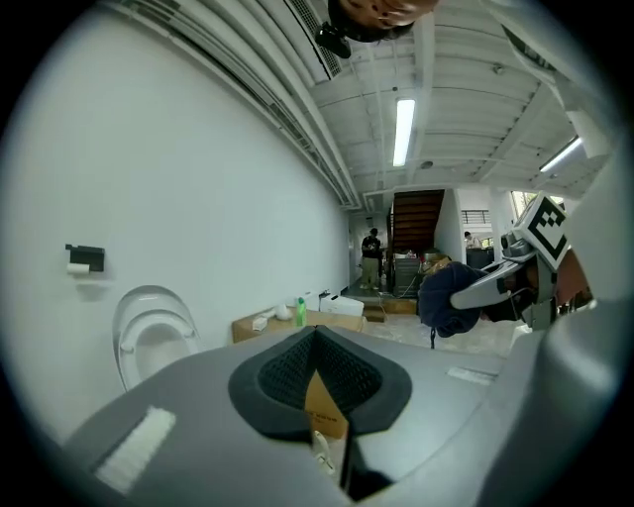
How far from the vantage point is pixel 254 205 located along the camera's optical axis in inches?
43.39

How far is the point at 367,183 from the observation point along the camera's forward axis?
3009mm

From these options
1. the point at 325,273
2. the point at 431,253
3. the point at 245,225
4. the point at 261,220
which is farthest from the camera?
the point at 431,253

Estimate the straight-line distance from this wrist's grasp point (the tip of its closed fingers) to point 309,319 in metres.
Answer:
1.01

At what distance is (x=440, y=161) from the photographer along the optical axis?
1.97 meters

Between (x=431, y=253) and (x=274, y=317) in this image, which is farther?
(x=431, y=253)

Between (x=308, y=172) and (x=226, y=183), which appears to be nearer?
(x=226, y=183)

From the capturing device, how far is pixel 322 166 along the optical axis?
6.943ft

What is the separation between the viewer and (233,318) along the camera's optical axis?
2.903ft

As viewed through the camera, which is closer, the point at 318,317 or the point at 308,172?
the point at 318,317

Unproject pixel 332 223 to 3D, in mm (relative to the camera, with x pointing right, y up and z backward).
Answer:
(324, 555, -2838)

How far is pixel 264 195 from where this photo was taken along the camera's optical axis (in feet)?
4.00

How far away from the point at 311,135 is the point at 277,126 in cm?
37.9

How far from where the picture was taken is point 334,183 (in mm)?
2555

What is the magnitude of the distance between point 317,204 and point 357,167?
1150 millimetres

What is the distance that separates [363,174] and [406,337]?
9.601 ft

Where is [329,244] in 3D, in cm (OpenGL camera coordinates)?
(24.6, 14.0, -264.6)

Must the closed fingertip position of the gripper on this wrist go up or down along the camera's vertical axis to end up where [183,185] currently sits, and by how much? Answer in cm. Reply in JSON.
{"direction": "up", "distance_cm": 41.0}

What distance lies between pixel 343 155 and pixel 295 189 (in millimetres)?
1228

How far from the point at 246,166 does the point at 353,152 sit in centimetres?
182.6

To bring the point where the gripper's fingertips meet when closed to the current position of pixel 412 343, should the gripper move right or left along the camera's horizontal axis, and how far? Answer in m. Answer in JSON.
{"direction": "right", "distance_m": 1.215}

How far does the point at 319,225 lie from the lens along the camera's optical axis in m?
2.30

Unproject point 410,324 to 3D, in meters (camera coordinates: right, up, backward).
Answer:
(1.561, -1.193, -2.070)

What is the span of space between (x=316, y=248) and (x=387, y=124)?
195.0 centimetres

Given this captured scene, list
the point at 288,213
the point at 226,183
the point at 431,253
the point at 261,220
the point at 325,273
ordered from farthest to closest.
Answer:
the point at 431,253, the point at 325,273, the point at 288,213, the point at 261,220, the point at 226,183

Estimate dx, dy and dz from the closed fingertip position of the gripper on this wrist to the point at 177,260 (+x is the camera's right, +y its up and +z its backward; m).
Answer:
(-0.704, 0.008, -0.486)

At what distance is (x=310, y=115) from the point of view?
48.48 inches
